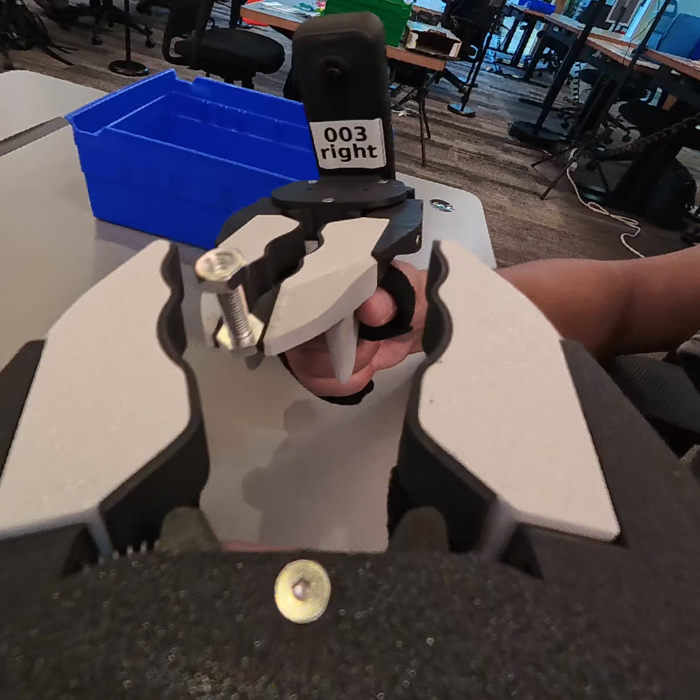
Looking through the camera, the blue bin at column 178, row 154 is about 346 millimetres away.
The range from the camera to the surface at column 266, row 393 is 334 millimetres.
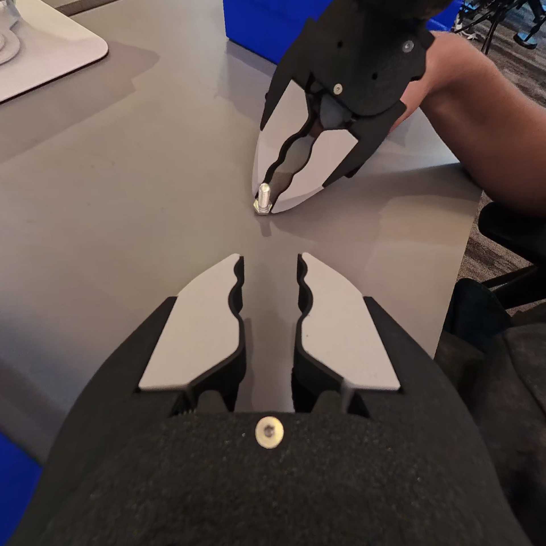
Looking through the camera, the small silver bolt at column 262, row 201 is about 205 millimetres away.
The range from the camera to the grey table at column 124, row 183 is 221 millimetres.
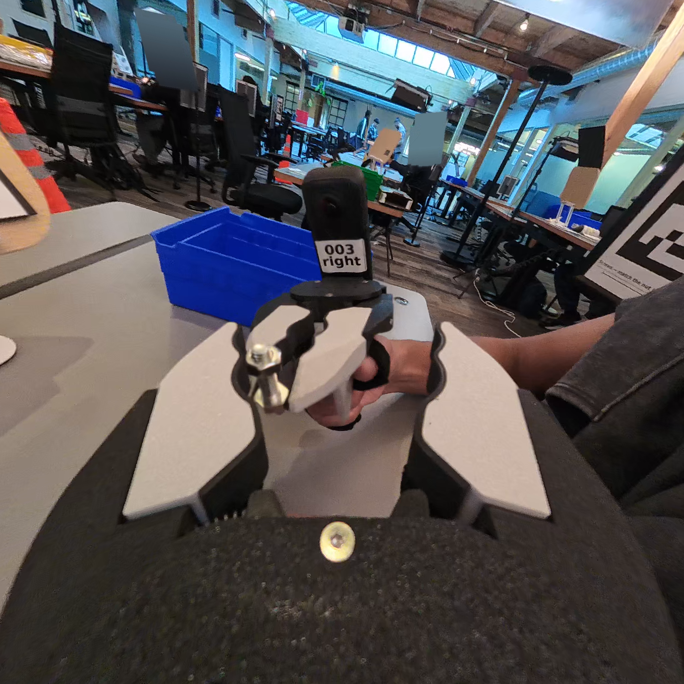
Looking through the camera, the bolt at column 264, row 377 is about 113 millimetres away.
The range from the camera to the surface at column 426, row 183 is 3651 millimetres.
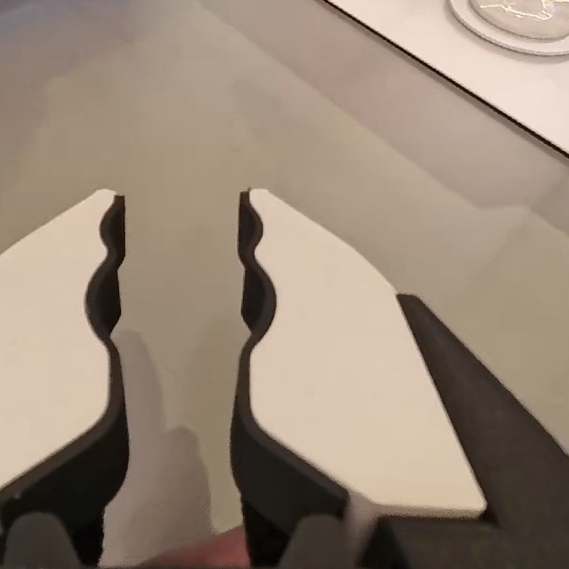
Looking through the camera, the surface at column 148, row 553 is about 167 millimetres away.
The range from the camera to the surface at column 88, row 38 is 282 millimetres.
